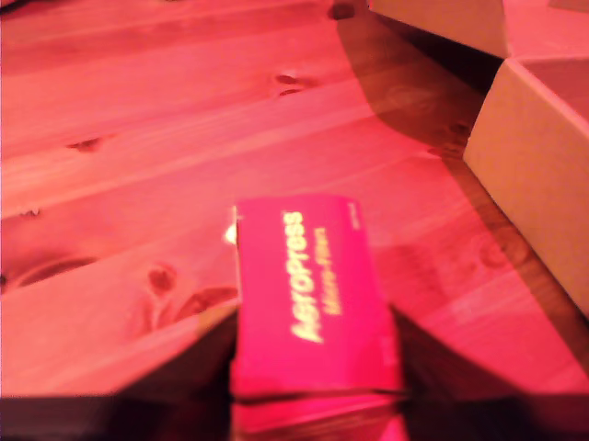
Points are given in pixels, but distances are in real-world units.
Can you estimate how far the spot at pixel (482,53) is from the spot at pixel (236,91)? Answer: 220 millimeters
How long would a straight line from the spot at pixel (425,28) to the spot at pixel (148,263) be? Answer: 245 millimeters
Let me know the depth of the spot at pixel (236,91). Answer: 298 millimeters
I need to know which is nearer the camera, the spot at pixel (425,28) or the spot at pixel (53,387). Answer: The spot at pixel (53,387)
Distance from the spot at pixel (225,414) to the spot at pixel (289,112)? Answer: 224 millimeters
Tell me the distance from the viewpoint to the spot at pixel (225,414). Answer: 99 millimeters
Which has more distance from the camera: the spot at pixel (289,112) or the spot at pixel (482,53)? Answer: The spot at pixel (482,53)
If I'm looking through this camera, how far away is the spot at pixel (148,263)? Answer: 196 millimeters
